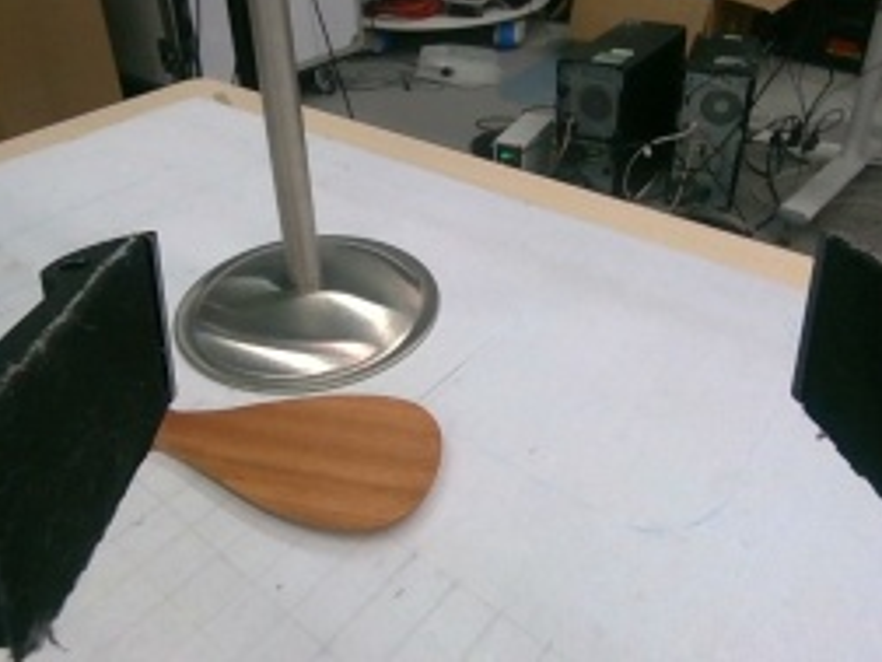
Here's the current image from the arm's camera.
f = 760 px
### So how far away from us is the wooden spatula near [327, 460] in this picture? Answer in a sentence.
Along the camera's viewing axis, the wooden spatula near [327, 460] is 317 mm out.

